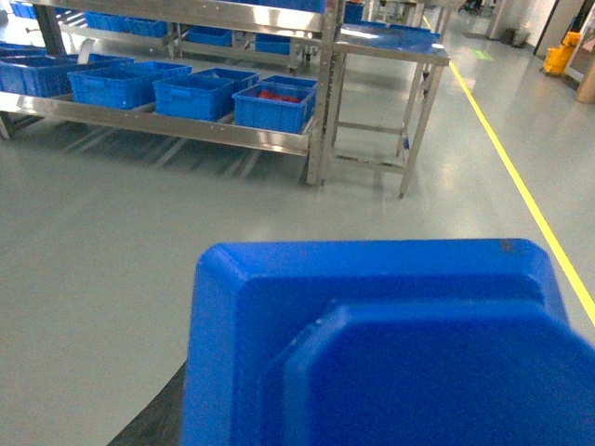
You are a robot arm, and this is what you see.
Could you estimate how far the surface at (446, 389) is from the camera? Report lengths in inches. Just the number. 2.0
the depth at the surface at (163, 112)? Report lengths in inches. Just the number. 77.4
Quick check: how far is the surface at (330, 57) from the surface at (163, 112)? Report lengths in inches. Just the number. 35.9
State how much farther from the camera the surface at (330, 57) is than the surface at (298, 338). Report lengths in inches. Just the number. 66.1
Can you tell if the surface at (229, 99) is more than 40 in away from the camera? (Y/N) Y.
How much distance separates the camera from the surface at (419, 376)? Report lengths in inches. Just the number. 2.0
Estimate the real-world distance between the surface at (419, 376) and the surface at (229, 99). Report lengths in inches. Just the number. 90.2
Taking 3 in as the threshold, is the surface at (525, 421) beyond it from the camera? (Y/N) N.
